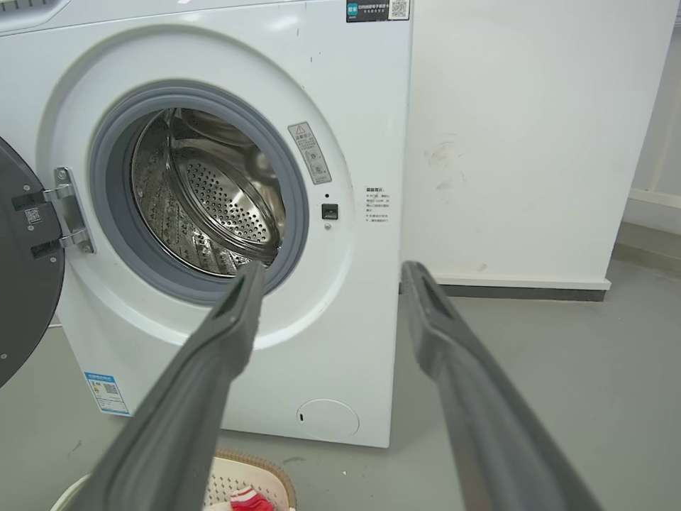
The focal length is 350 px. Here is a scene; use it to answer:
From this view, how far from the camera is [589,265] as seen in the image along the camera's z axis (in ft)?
3.525

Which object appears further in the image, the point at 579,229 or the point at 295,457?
the point at 579,229

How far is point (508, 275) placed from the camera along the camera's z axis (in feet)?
3.636

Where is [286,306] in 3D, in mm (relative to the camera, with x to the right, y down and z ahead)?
(-87, 82, 560)

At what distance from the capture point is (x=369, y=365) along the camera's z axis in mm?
570

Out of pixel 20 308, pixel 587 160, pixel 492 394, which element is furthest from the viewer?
pixel 587 160

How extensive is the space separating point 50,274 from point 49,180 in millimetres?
144

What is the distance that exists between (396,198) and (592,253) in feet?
2.998

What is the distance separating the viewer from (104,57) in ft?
1.409

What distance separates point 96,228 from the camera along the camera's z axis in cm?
54.5

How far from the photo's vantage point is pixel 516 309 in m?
1.091

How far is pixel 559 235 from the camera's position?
104.4 centimetres

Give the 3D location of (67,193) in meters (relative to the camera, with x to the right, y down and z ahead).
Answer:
(-0.417, -0.095, 0.513)

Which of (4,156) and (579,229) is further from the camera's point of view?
(579,229)

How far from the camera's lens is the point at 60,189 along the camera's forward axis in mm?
503

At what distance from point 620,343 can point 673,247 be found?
71.9 centimetres

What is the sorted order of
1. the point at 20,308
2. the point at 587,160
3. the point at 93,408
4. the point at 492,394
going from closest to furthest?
the point at 492,394 → the point at 20,308 → the point at 93,408 → the point at 587,160

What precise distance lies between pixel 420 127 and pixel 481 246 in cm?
40.0

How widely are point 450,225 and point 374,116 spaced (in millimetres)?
718

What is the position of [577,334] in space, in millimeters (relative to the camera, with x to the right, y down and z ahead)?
(645, 216, 980)

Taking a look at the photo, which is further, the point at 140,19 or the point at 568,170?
the point at 568,170

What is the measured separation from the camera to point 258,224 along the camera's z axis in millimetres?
913

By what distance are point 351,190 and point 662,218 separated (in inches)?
64.15
